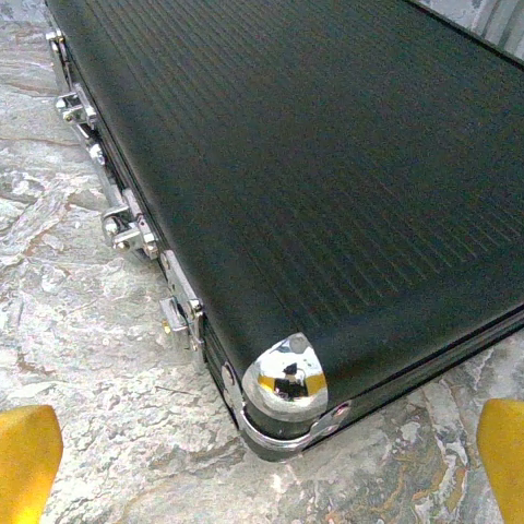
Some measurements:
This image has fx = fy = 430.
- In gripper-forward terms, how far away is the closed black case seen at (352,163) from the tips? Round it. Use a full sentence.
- Projected onto the approach axis, the distance from the fingertips to the closed black case seen at (352,163) comes to 3 inches.
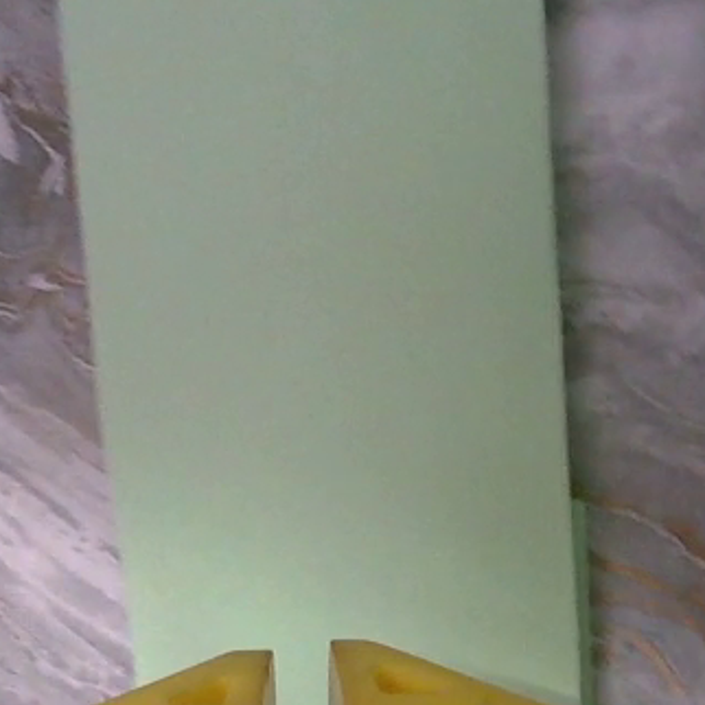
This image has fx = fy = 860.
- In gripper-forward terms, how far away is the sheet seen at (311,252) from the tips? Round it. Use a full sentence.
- Projected onto the approach axis, the distance from the fingertips to the sheet seen at (311,252) comes to 2 inches.
